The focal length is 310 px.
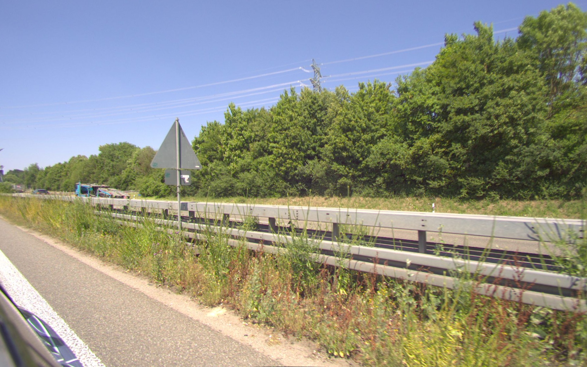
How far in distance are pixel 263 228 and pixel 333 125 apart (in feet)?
70.5

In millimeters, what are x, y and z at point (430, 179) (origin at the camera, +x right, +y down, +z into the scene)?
(11880, -246, 25506)

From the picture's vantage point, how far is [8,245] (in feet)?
27.4

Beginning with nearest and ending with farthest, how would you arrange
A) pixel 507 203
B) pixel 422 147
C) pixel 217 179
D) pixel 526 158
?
pixel 526 158 < pixel 507 203 < pixel 422 147 < pixel 217 179

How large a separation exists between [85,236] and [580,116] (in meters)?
27.9

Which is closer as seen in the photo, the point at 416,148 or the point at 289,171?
the point at 416,148

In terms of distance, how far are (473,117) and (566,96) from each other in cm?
755

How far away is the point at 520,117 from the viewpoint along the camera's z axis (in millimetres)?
20101

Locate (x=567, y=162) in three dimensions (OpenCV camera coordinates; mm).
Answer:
(17561, -1234, 19210)

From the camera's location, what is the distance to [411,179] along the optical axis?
26110 mm

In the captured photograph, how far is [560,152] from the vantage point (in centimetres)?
1941

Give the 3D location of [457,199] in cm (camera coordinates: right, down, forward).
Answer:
(1295, 128, 2339)

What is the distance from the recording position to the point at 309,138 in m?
34.2

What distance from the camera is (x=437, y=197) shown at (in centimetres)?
2490

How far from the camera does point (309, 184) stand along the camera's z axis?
1351 inches

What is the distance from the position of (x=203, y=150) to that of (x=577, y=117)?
139 ft

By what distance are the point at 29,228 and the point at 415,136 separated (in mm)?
26152

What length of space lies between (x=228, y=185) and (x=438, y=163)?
26.8m

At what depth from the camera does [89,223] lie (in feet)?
27.2

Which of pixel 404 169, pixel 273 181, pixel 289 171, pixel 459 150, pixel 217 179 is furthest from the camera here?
pixel 217 179

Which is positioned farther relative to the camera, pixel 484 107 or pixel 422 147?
pixel 422 147

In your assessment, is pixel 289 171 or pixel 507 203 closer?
pixel 507 203

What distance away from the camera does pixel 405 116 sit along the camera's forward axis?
27.7 meters
